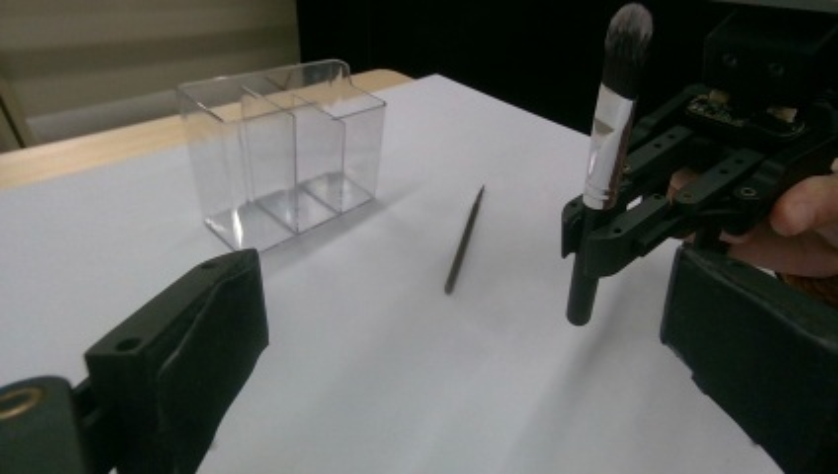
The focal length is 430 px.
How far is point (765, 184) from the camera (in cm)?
17.2
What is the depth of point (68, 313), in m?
0.237
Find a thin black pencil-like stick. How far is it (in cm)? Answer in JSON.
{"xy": [475, 206], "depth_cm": 37.8}
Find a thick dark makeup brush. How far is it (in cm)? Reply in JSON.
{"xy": [629, 28], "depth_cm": 12.6}
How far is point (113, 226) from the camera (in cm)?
29.4
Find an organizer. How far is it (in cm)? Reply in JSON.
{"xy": [283, 125], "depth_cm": 25.5}
